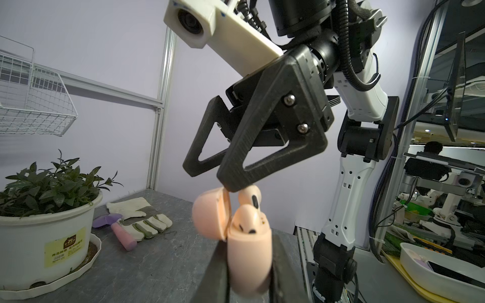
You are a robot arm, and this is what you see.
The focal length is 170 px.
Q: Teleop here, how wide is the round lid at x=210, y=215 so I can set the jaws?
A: around 19 mm
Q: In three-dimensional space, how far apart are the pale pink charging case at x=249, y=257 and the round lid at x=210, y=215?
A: around 24 mm
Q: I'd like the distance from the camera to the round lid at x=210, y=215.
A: around 80 mm
